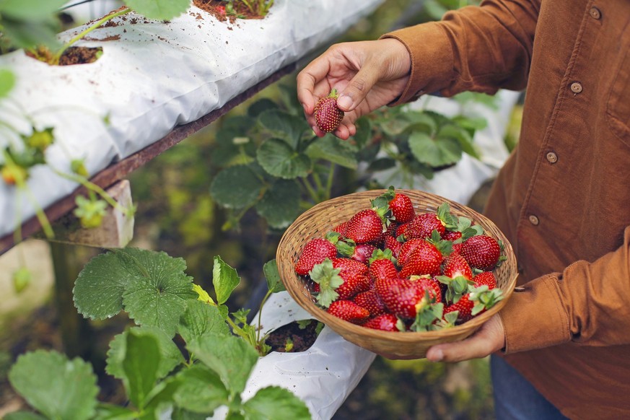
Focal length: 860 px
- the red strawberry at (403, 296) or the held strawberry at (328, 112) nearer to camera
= red strawberry
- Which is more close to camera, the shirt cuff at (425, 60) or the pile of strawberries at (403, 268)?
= pile of strawberries
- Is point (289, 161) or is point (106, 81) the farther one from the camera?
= point (289, 161)
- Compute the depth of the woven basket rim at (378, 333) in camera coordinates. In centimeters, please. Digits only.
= 85.6
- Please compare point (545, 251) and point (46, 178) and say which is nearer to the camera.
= point (46, 178)
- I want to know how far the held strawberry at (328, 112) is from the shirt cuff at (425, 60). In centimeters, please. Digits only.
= 16.6
